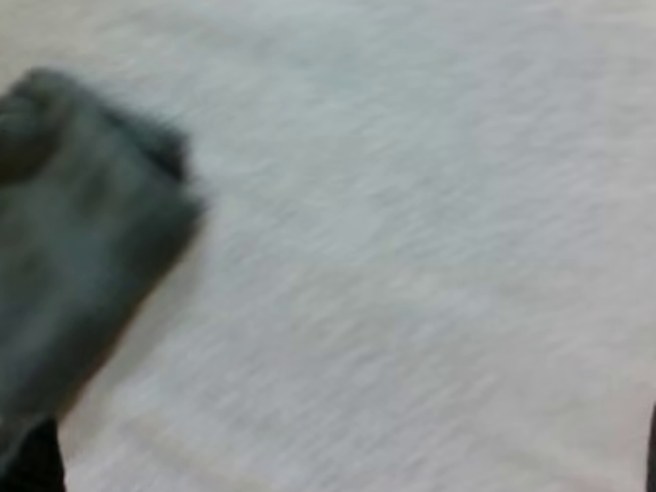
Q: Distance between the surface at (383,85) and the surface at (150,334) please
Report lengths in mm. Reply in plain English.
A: The distance separating the surface at (383,85) and the surface at (150,334) is roughly 164 mm.
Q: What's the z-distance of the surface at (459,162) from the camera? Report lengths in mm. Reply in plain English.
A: The range from the camera to the surface at (459,162) is 411 mm.
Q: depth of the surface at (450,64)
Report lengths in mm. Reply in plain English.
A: The estimated depth of the surface at (450,64) from the camera is 429 mm.
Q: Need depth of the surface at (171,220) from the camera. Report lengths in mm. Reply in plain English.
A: Measured from the camera, the surface at (171,220) is 489 mm away.
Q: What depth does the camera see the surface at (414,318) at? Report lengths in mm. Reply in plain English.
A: Along the camera's viewing axis, the surface at (414,318) is 406 mm out.
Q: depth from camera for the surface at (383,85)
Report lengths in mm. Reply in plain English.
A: The surface at (383,85) appears at a camera distance of 444 mm.
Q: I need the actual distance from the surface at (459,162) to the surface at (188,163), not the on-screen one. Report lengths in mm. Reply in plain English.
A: The Euclidean distance from the surface at (459,162) to the surface at (188,163) measures 149 mm.
